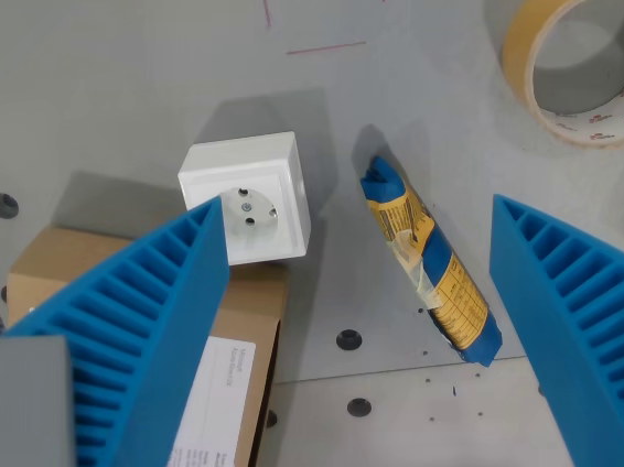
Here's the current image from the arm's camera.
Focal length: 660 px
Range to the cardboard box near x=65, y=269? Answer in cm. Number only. 38.3
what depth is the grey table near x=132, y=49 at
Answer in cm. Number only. 37.5
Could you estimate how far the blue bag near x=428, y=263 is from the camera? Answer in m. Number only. 0.405
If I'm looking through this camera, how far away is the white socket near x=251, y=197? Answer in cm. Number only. 37.9
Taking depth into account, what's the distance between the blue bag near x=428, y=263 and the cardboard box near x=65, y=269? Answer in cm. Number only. 21.1
